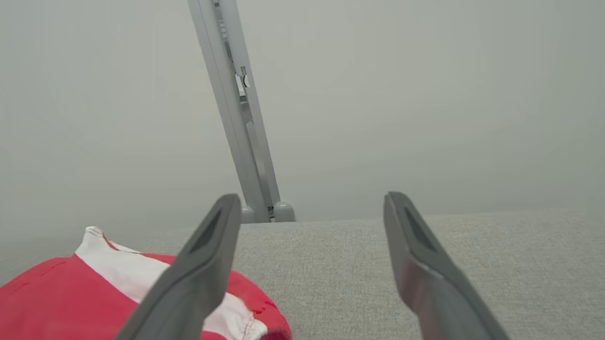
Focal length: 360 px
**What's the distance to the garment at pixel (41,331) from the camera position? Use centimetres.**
23.0

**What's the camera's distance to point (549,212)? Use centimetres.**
32.5

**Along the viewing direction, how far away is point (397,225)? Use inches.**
3.5

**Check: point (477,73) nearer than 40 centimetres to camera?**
Nope

